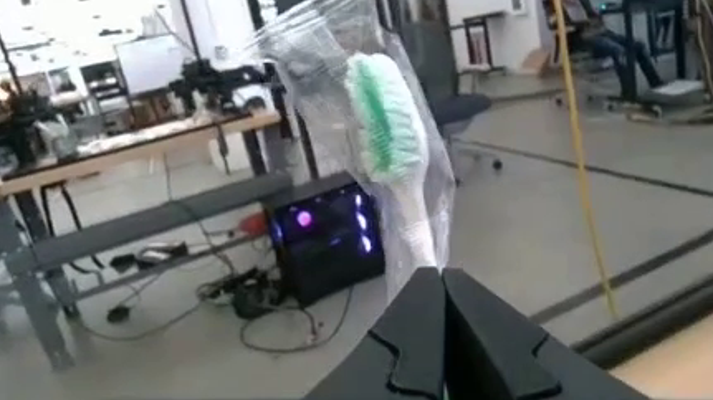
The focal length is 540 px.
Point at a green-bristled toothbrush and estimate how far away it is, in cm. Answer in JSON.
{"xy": [392, 133], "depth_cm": 11.7}
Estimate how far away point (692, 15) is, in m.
4.184
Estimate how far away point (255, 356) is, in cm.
210.9
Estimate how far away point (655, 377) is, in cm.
37.2
